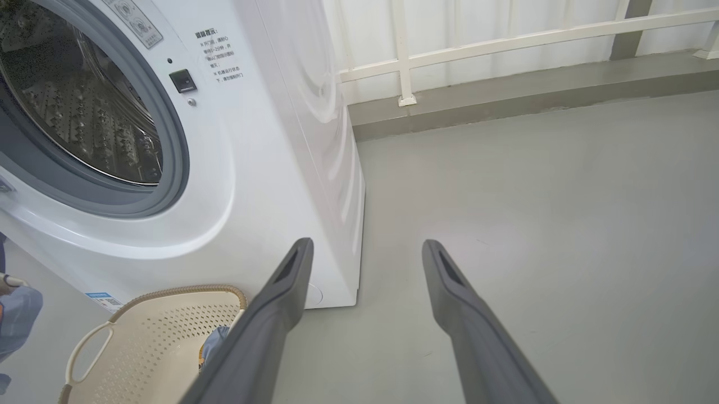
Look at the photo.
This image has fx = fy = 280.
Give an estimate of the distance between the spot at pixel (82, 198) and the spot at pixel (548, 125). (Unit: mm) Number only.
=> 1204
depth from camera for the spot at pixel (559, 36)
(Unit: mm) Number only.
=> 948
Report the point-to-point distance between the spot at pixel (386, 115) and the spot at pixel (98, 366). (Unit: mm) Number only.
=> 1038
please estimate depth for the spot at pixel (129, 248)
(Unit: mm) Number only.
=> 462
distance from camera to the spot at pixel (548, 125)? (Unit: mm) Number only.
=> 916
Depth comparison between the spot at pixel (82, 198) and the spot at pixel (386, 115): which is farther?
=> spot at pixel (386, 115)
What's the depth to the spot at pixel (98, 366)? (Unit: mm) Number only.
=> 437
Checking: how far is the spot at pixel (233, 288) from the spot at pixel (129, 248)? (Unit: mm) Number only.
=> 193
